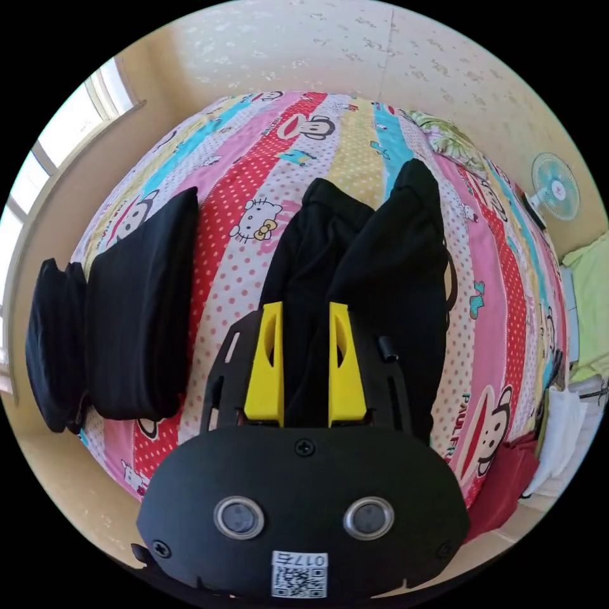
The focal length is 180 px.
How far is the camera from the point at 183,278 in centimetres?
18.6

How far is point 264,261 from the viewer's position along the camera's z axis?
0.20 m

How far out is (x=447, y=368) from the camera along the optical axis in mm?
165

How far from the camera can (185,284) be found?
0.616 ft

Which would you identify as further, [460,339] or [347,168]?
[347,168]

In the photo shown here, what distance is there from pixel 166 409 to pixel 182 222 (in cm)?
23.5

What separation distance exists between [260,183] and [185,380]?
0.30 meters

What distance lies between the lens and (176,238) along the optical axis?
0.592ft

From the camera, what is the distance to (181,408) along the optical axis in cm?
16.7

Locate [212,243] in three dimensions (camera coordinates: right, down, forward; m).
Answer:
(-0.125, -0.091, 0.212)

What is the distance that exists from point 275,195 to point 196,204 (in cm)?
12.5

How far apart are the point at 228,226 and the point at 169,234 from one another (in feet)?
0.26

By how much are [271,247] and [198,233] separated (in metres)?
0.12

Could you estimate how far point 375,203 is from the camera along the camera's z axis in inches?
8.78

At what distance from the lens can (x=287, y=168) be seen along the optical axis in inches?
9.60

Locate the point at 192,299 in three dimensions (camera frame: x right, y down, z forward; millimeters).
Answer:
(-141, -15, 196)

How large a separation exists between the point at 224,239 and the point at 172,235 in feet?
0.23

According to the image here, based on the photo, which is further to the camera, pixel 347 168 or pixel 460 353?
pixel 347 168

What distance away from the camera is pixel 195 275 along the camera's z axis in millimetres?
204

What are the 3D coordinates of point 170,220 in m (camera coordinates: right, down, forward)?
(-0.182, -0.124, 0.183)
